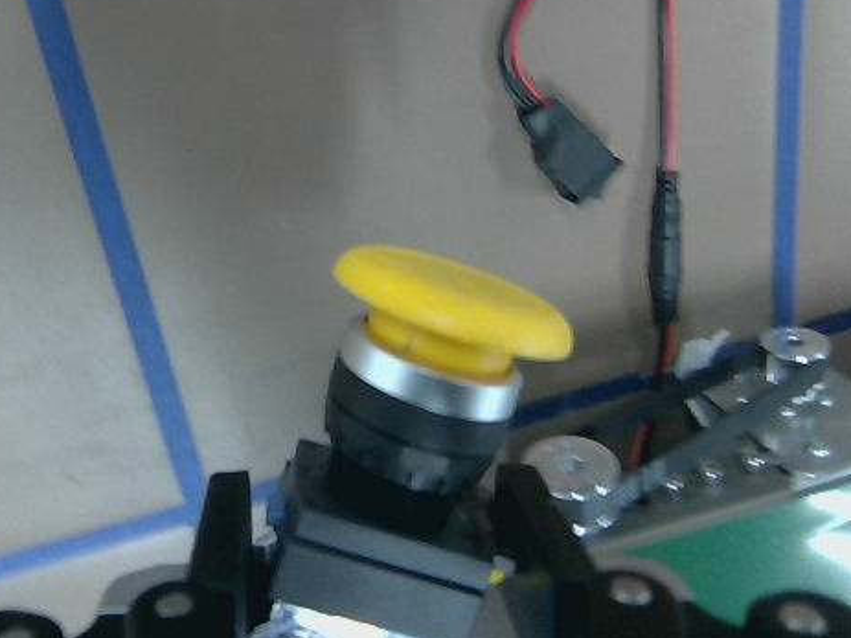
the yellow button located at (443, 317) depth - 14.0 cm.
